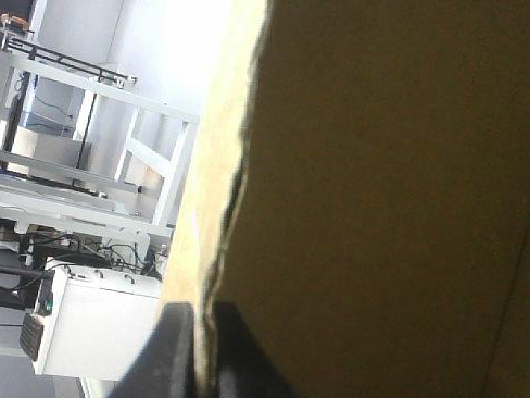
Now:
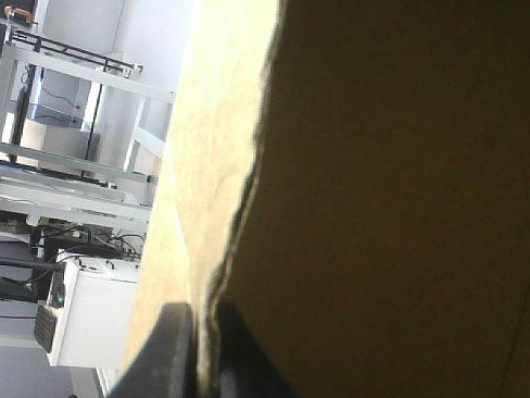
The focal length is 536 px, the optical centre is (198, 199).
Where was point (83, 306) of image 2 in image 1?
[71, 314]
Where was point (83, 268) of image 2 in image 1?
[72, 276]
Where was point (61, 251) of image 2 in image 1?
[50, 259]
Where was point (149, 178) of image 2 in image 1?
[140, 189]
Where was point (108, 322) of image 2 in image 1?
[95, 331]
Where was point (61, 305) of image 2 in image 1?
[48, 313]
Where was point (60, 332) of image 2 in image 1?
[46, 340]
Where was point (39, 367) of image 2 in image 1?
[23, 375]
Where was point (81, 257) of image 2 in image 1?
[71, 265]
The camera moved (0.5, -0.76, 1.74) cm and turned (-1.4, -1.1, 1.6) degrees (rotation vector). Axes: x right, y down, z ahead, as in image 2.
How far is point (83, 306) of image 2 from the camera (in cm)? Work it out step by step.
In image 1: (71, 314)
Lens distortion: small
Corrected for the turn = (71, 314) rotated by (1.4, 1.1, -1.6) degrees = (85, 303)
Parallax in y = 303 - 306 = -3 px, too small to triangulate
Depth ≈ 243.6 cm
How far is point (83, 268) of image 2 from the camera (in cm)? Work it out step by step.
In image 1: (72, 276)
Lens distortion: small
Corrected for the turn = (72, 276) rotated by (1.4, 1.1, -1.6) degrees = (85, 266)
Parallax in x = 85 - 83 = 2 px, too small to triangulate
Depth ≈ 248.4 cm
